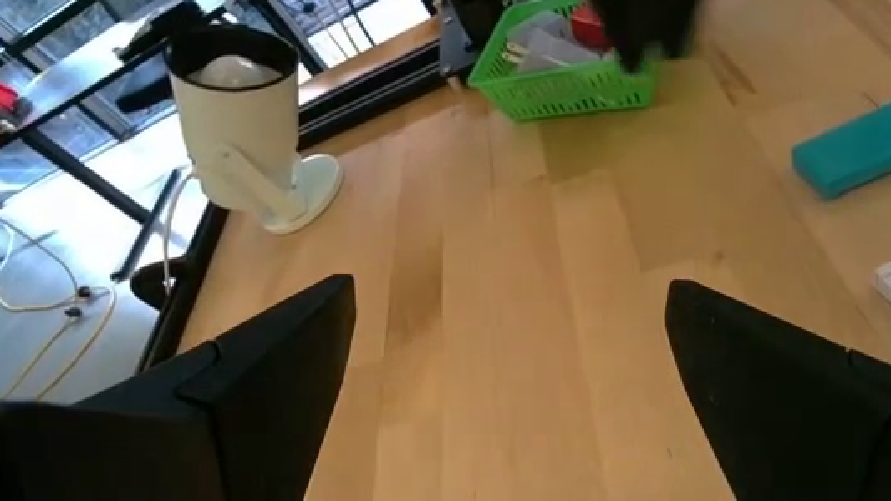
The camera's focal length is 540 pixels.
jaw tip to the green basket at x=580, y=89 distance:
0.341 m
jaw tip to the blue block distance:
0.296 m
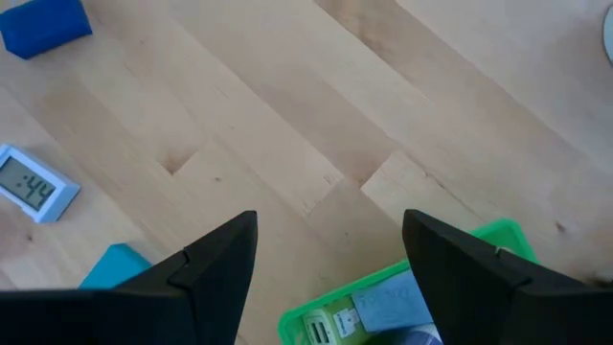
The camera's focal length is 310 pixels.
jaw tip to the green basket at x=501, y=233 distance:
0.131 m
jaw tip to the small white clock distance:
0.251 m
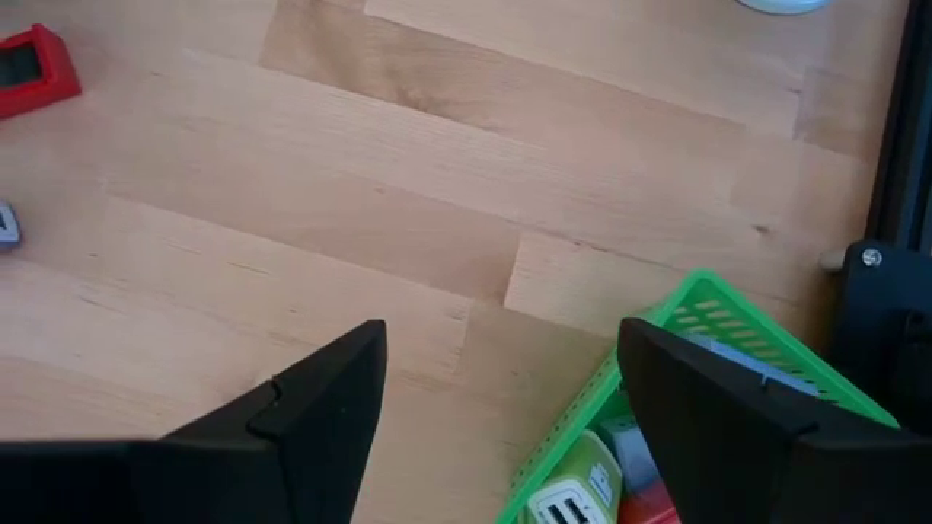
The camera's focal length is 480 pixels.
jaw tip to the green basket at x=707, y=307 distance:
0.153 m
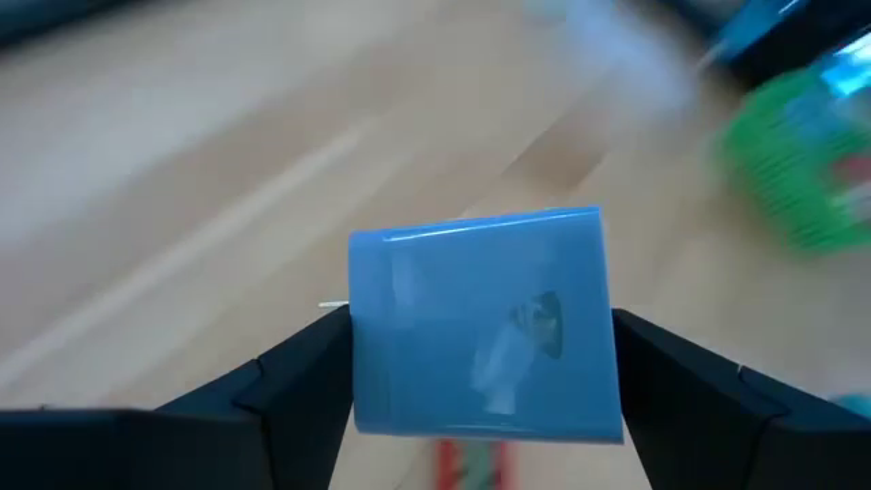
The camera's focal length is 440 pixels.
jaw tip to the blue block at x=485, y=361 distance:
0.020 m
